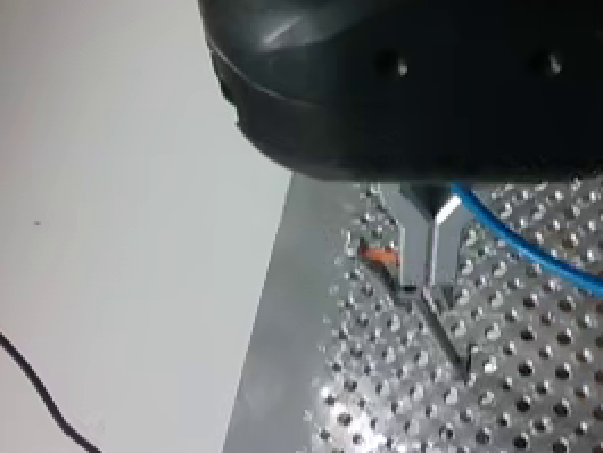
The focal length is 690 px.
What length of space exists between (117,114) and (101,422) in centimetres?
67.5

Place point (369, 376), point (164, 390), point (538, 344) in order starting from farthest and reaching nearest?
point (164, 390)
point (369, 376)
point (538, 344)

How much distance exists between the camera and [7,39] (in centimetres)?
183.2

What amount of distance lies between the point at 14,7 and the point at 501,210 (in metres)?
1.789

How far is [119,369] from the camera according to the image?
125.3 cm

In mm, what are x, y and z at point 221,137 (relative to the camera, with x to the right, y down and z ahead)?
(-161, -181, 1434)

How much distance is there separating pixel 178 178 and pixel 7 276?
0.391m

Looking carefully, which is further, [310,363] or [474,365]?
[310,363]

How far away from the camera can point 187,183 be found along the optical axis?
1399 millimetres

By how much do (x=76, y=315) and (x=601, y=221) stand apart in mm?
1133

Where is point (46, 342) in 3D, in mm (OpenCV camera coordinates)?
(-469, 215, 1347)

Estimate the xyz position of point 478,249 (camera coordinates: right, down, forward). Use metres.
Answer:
(0.109, 0.014, 0.417)

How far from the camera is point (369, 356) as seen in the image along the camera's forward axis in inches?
16.23

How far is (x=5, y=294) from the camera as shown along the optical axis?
142.8cm

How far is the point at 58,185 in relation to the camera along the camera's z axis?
1538 millimetres

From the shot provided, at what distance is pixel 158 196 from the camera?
141.2cm

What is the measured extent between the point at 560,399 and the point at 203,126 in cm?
119.2

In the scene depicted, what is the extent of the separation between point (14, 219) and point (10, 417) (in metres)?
0.428

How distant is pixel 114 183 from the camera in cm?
147.0

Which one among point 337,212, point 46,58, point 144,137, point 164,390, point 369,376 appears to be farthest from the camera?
point 46,58

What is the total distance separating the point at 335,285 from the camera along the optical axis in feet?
1.446

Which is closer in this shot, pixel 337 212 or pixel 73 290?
pixel 337 212
